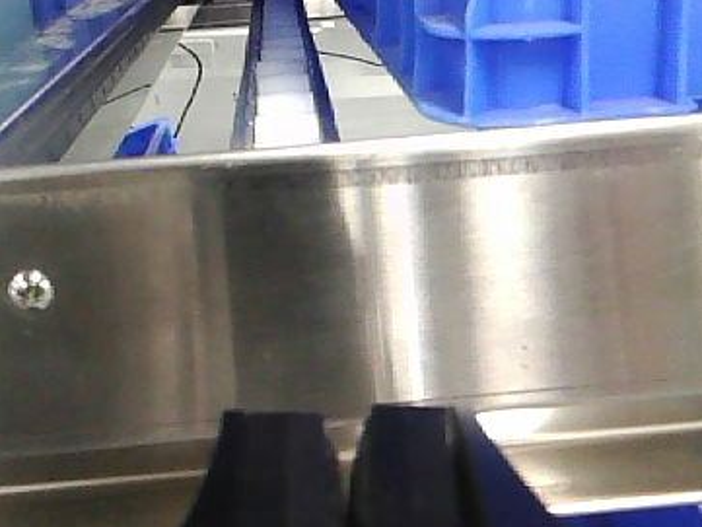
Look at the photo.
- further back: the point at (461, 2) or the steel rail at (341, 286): the point at (461, 2)
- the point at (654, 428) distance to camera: 23 cm
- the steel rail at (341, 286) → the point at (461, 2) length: 10 cm
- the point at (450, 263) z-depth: 21 cm
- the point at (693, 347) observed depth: 22 cm
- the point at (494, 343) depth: 22 cm
